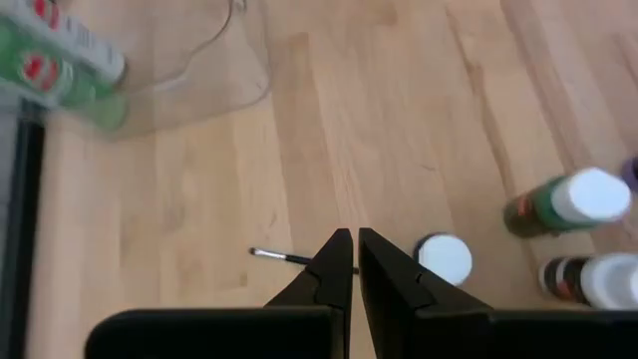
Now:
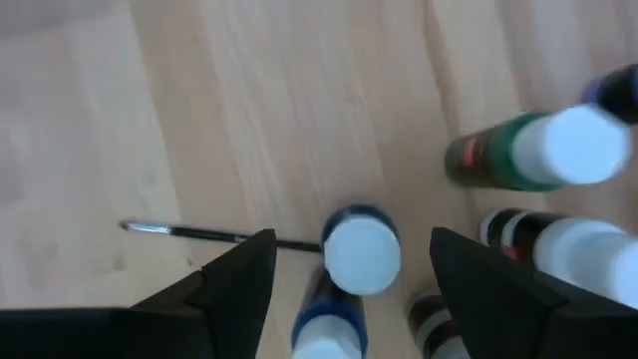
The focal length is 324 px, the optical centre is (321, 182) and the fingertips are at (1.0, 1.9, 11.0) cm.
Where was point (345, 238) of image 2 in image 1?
[433, 248]
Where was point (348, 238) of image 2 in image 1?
[436, 249]
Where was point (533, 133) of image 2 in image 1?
[565, 186]
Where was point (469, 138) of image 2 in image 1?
[521, 195]
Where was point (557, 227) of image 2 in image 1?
[594, 262]
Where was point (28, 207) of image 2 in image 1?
[186, 234]
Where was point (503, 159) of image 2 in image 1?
[546, 205]
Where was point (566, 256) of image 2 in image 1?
[602, 281]
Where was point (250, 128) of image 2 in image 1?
[350, 185]
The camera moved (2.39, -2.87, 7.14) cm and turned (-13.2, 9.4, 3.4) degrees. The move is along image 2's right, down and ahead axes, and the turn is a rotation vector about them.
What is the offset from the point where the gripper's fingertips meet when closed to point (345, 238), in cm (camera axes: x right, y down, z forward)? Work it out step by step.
Match in image 1: (433, 248)
Lens distortion: small
Corrected for the turn = (433, 248) rotated by (13.2, -9.4, -3.4) degrees = (376, 166)
Parallax in y = 166 − 238 = -72 px
Pixels from centre = 166 − 182 = -16 px
Depth = (focal length × move down − pixels from centre × move ahead) ÷ parallax = (324 × (-2.87) − (-16) × 7.14) ÷ (-72) = (-929.88 − (-114.24)) ÷ (-72) = -815.64 ÷ (-72) = 11.3 cm
Right of the camera = (x − centre x) × depth ÷ focal length = (345 − 321) × 11.3 ÷ 324 = 0.8 cm
Down from the camera = (y − centre y) × depth ÷ focal length = (238 − 182) × 11.3 ÷ 324 = 2.0 cm
Offset = (right, down, depth) − fingertips = (0.8, 2.0, 11.3) − (1.0, 1.9, 11.0) = (-0.2, 0.1, 0.3) cm
Between the fingers? yes
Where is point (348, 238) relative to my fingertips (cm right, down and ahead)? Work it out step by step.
Match in image 1: (436, 249)
Lens distortion: small
Corrected for the turn = (436, 249) rotated by (13.2, -9.4, -3.4) degrees = (379, 167)
Parallax in y = 167 − 238 = -71 px
Pixels from centre = 167 − 182 = -15 px
Depth = (focal length × move down − pixels from centre × move ahead) ÷ parallax = (324 × (-2.87) − (-15) × 7.14) ÷ (-71) = (-929.88 − (-107.1)) ÷ (-71) = -822.78 ÷ (-71) = 11.6 cm
Right of the camera = (x − centre x) × depth ÷ focal length = (348 − 321) × 11.6 ÷ 324 = 1.0 cm
Down from the camera = (y − centre y) × depth ÷ focal length = (238 − 182) × 11.6 ÷ 324 = 2.0 cm
Offset = (right, down, depth) − fingertips = (1.0, 2.0, 11.6) − (1.0, 1.9, 11.0) = (0.0, 0.1, 0.6) cm
Between the fingers? maybe
